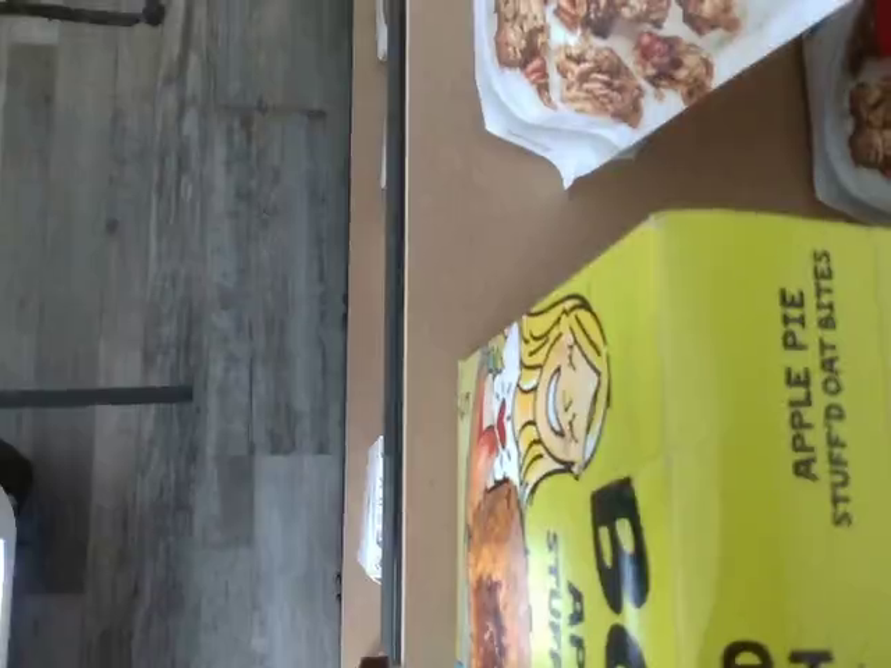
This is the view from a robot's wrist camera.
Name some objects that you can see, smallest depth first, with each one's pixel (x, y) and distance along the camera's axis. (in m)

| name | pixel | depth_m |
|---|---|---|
| white snack bag | [575, 84] | 0.241 |
| white snack bag | [848, 82] | 0.284 |
| white snack bag | [371, 547] | 0.757 |

